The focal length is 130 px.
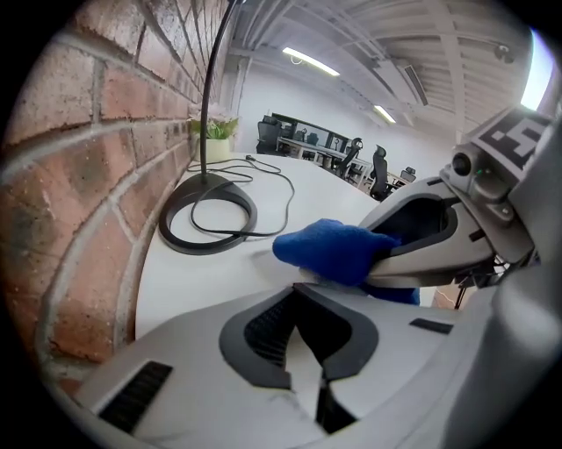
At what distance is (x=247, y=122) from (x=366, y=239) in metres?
3.846

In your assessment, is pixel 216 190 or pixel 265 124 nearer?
pixel 216 190

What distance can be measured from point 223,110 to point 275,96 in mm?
3631

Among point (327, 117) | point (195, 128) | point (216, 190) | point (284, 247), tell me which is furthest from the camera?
point (327, 117)

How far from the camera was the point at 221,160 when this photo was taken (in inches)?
16.15

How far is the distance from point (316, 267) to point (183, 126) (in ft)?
1.505

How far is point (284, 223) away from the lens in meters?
0.213

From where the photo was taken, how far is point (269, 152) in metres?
2.519

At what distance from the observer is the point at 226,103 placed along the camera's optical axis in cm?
232.5

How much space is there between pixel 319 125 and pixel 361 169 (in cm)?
191.3

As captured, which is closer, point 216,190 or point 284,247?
point 284,247

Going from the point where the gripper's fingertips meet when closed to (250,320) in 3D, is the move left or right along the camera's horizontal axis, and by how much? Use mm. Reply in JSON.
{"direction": "left", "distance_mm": 28}

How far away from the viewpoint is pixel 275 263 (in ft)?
0.482

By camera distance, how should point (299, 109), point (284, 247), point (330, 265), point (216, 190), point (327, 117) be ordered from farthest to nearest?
point (327, 117), point (299, 109), point (216, 190), point (284, 247), point (330, 265)

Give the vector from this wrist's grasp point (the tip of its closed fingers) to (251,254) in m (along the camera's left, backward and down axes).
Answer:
(0.055, -0.039, -0.011)

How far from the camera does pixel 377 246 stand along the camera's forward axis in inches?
3.28

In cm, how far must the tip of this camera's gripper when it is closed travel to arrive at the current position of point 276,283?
3.2

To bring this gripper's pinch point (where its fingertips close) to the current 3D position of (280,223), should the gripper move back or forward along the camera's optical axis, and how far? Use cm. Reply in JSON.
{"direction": "forward", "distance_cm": 10.1}

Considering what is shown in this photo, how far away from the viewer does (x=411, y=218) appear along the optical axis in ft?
0.322

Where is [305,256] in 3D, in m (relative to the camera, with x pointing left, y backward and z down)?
(-0.011, -0.104, 0.031)

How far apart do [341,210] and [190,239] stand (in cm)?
29.4

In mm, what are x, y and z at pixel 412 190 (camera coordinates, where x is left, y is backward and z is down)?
(-113, -98, -26)

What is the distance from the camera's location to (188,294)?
0.092 m

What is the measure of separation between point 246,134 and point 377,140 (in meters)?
4.685

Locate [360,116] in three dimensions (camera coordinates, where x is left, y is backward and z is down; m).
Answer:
(-2.545, -3.874, -3.829)

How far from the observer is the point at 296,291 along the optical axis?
98mm
